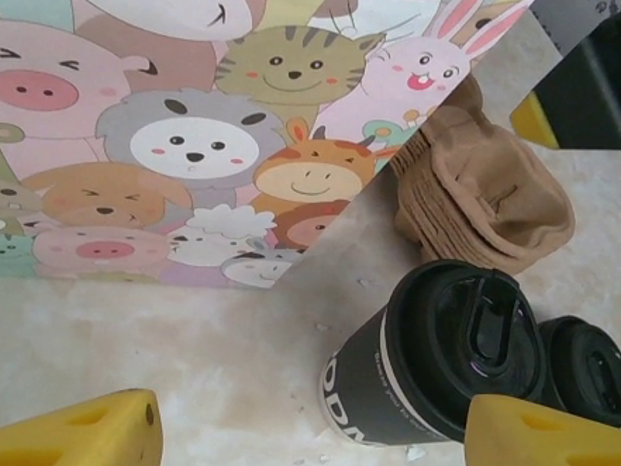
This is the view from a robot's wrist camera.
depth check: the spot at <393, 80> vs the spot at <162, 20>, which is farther The farther one is the spot at <393, 80>.
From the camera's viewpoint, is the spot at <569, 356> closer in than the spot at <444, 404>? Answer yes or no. No
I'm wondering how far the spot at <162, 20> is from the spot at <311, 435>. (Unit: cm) It comes to 25.6 cm.
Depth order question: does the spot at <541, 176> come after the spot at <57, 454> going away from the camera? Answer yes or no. Yes
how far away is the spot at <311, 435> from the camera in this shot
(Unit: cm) The spot at <311, 435> sits about 33.3 cm away.
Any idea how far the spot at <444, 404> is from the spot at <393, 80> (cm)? approx 14.1 cm
